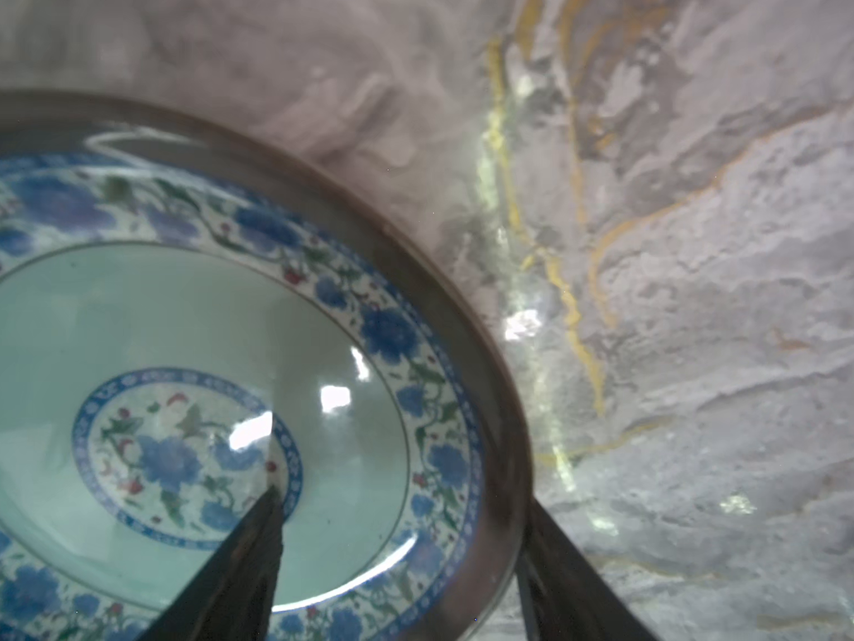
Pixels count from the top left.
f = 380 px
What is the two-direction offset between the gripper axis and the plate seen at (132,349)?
2.3 in left and 1.6 in up should do it.

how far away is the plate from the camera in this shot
Depth: 3.3 in.

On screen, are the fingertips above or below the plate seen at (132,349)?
In the image, the fingertips are below the plate seen at (132,349).

